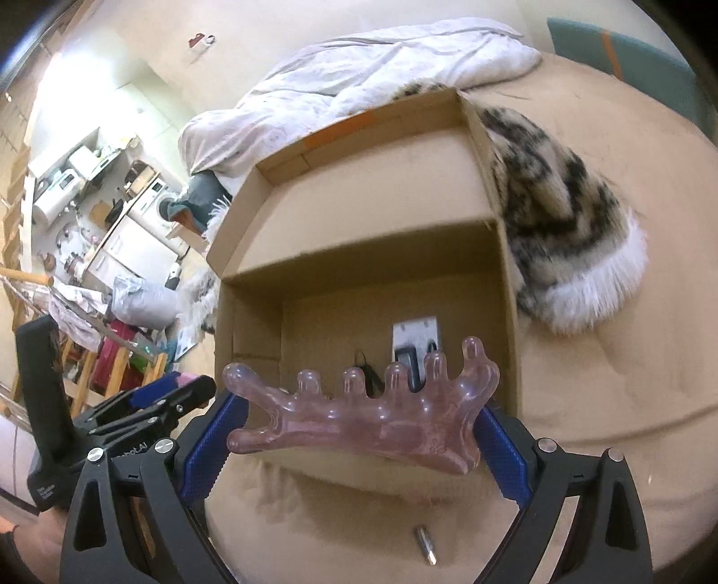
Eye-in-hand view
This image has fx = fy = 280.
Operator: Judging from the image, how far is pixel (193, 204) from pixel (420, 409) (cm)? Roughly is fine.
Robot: about 63 cm
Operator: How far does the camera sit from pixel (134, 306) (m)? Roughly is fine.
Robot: about 1.43 m
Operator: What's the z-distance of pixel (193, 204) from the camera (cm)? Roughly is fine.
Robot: about 51 cm
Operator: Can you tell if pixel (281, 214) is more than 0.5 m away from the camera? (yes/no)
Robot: no
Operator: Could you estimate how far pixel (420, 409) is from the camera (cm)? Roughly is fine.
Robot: about 10 cm
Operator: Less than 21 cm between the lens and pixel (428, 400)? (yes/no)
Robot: yes
